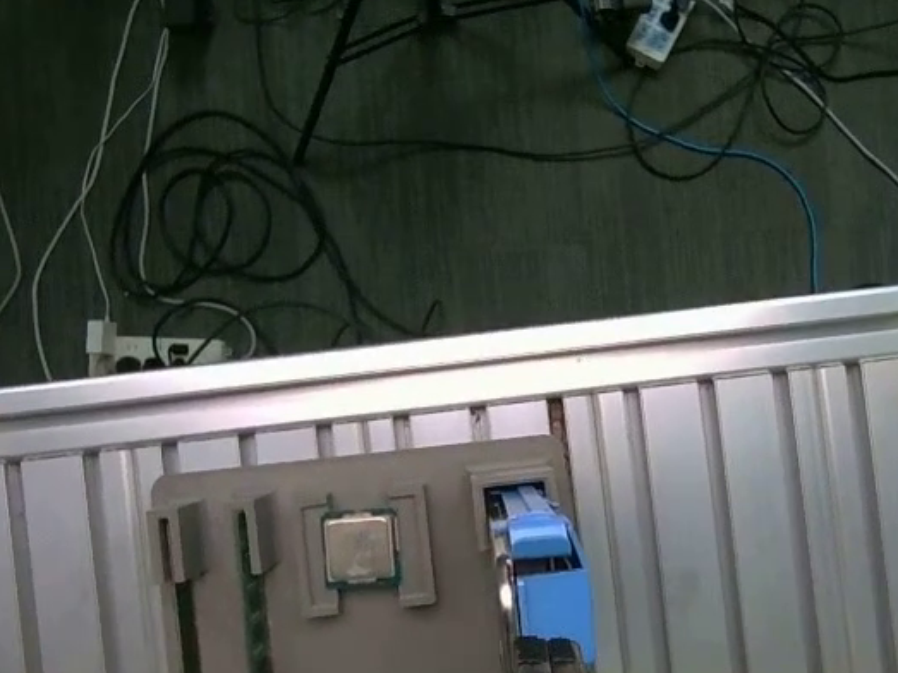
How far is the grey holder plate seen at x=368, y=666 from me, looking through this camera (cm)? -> Its depth is about 33.8 cm.
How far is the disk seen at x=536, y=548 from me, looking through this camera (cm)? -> Its depth is about 19.6 cm.
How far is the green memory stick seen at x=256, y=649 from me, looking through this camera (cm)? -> Its depth is about 32.0 cm.
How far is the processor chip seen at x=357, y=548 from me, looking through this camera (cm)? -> Its depth is about 32.8 cm.
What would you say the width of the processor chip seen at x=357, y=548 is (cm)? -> Best guess: 3.4 cm.
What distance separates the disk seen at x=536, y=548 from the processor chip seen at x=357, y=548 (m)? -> Estimated: 0.157 m.
